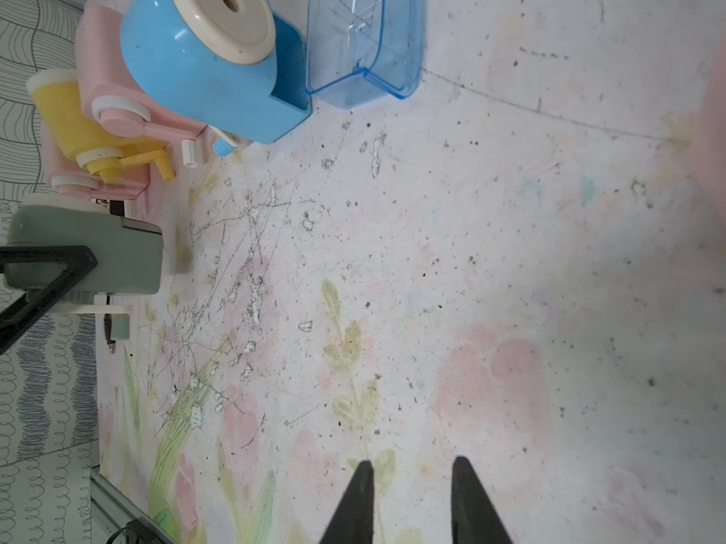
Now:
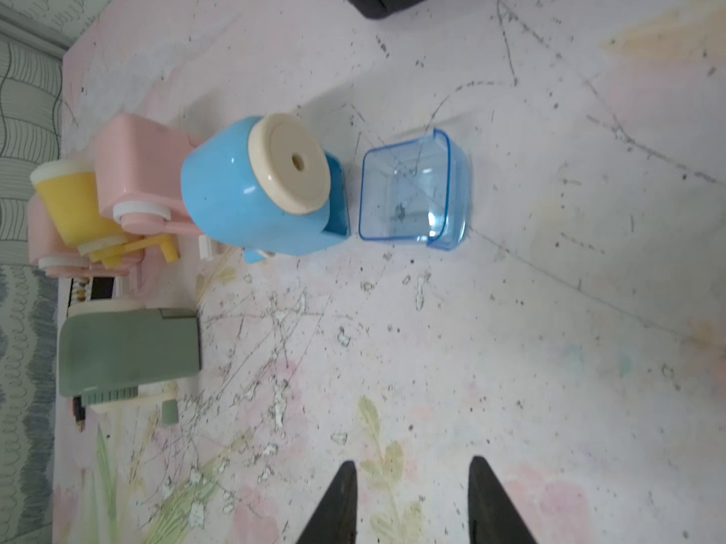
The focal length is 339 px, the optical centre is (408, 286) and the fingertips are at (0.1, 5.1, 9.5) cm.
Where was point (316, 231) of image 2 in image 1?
[264, 94]
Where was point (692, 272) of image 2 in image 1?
[674, 53]
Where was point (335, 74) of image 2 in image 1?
out of view
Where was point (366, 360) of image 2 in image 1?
[327, 242]
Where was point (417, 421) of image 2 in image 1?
[373, 297]
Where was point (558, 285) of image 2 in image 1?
[516, 111]
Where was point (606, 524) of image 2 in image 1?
[560, 380]
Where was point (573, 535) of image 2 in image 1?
[525, 397]
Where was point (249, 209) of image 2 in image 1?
[184, 60]
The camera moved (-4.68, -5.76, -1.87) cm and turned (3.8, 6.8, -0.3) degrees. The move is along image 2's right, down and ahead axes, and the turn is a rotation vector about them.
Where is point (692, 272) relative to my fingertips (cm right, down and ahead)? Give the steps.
In image 1: (674, 53)
Lens distortion: small
Without the rotation = (674, 53) rotated by (-3.8, -6.8, 0.3) degrees = (607, 102)
Parallax in y = 102 - 272 = -170 px
Pixels from centre = 102 - 286 = -184 px
Depth = (focal length * move down - pixels from centre * move ahead) / parallax = (339 * (-5.76) - (-184) * (-1.87)) / (-170) = (-1952.64 - 344.08) / (-170) = -2296.72 / (-170) = 13.5 cm
Right of the camera = (x - centre x) * depth / focal length = (692 - 408) * 13.5 / 339 = 11.3 cm
Down from the camera = (y - centre y) * depth / focal length = (272 - 286) * 13.5 / 339 = -0.6 cm
From the fingertips = (right, down, depth) - fingertips = (11.3, -0.6, 13.5) - (0.1, 5.1, 9.5) = (11.2, -5.7, 4.0) cm
If I closed now, would that point be between the fingertips? no
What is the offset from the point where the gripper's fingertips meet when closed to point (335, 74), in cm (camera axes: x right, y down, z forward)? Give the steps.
In image 1: out of view, so can't triangulate
Depth by eye: about 24.9 cm
Right of the camera: about -5.3 cm
Down from the camera: about -14.6 cm
From the fingertips = (right, down, depth) - fingertips = (-5.3, -14.6, 24.9) - (0.1, 5.1, 9.5) = (-5.4, -19.7, 15.4) cm
If I closed now, would that point be between the fingertips? no
